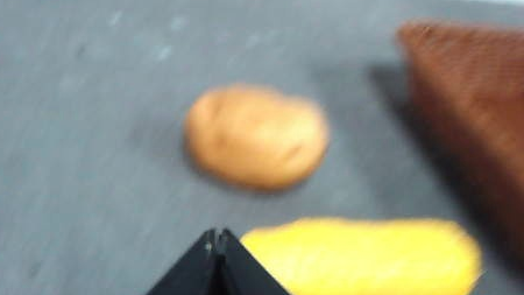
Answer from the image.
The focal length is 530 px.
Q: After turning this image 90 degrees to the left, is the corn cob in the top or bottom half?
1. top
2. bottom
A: 1
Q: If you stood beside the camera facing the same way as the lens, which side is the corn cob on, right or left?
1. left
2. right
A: 2
